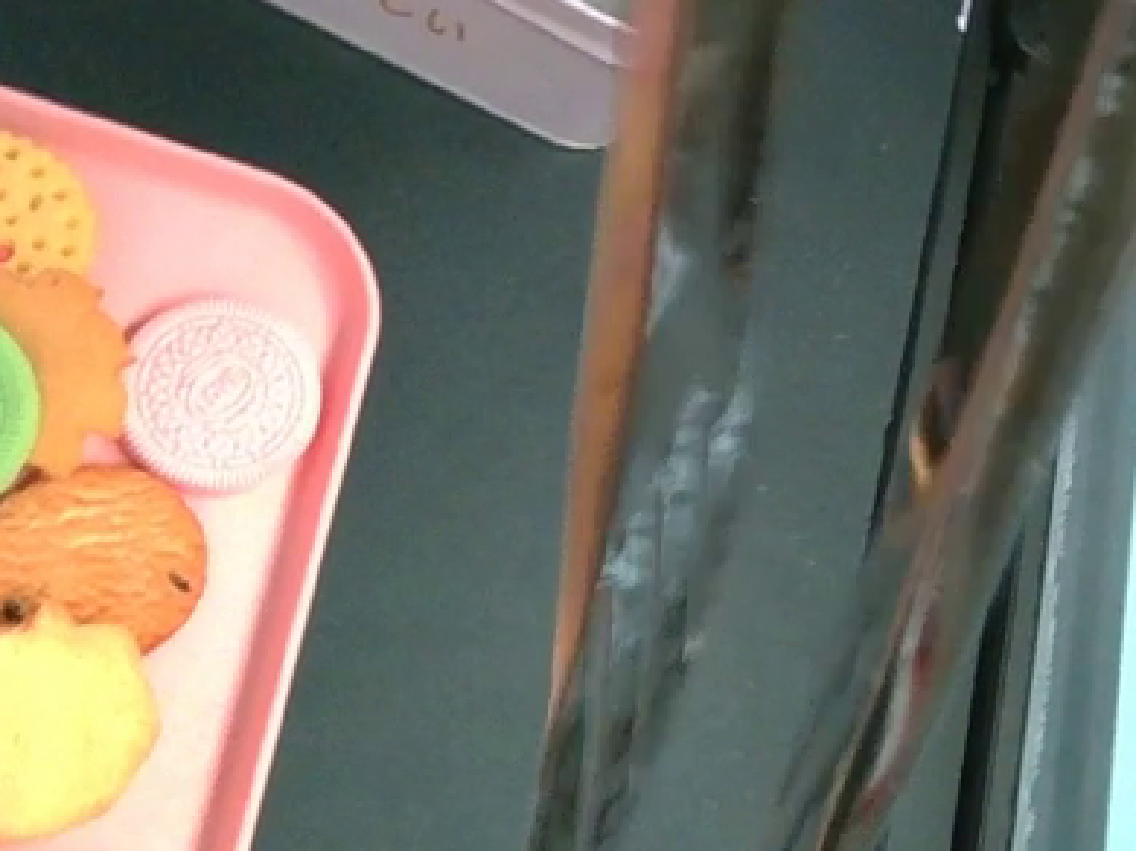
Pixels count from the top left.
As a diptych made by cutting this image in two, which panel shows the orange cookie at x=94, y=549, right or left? left
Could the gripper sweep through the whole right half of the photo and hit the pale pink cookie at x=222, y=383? no
